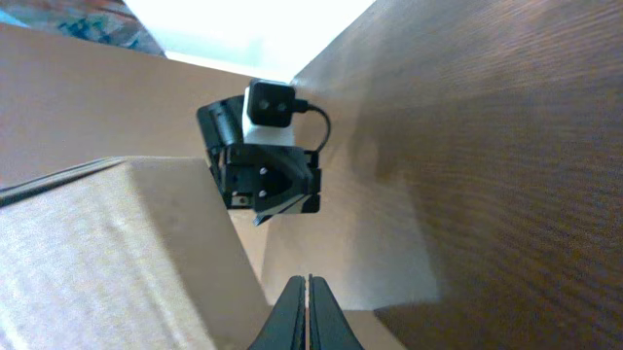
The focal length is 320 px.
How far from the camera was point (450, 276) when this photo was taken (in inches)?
8.00

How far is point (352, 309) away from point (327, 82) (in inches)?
14.62

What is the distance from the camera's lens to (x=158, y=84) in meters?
0.79

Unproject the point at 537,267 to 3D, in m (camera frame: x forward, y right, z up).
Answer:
(0.150, 0.110, -0.045)

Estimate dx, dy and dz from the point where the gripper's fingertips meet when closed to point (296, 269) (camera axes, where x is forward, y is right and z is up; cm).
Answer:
(47.3, -2.2, -13.8)

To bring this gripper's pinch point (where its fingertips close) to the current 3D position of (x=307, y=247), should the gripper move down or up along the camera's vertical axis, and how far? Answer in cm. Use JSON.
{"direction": "down", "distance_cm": 8.7}

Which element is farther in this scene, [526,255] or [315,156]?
[315,156]

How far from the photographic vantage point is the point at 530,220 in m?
0.16

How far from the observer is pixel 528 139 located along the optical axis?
0.16m

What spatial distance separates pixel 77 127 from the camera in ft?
2.50

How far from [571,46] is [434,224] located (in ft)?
0.42

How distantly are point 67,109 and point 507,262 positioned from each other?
3.037 ft

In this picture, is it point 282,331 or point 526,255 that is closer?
point 282,331

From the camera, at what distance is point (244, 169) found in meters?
0.31

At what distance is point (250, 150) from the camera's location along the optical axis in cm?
30.2

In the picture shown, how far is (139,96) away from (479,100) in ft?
2.64

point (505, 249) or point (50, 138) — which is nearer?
point (505, 249)

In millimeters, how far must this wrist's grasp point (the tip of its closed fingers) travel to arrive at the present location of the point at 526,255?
125

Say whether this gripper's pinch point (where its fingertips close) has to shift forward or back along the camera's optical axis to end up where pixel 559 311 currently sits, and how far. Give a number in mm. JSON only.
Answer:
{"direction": "forward", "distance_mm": 43}

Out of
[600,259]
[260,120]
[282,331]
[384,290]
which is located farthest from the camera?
[260,120]

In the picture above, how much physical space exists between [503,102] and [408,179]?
9.9cm

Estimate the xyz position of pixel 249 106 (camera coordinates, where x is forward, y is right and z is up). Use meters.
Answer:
(0.306, -0.057, 0.065)

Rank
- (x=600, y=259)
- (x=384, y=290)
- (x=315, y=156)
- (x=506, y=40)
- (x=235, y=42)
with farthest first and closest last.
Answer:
(x=235, y=42)
(x=315, y=156)
(x=384, y=290)
(x=506, y=40)
(x=600, y=259)

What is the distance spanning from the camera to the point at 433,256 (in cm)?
22.1

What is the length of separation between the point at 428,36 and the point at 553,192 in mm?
173

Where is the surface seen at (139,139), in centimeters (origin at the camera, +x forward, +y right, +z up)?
(79.4, -42.7, 8.7)

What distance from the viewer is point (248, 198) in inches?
12.27
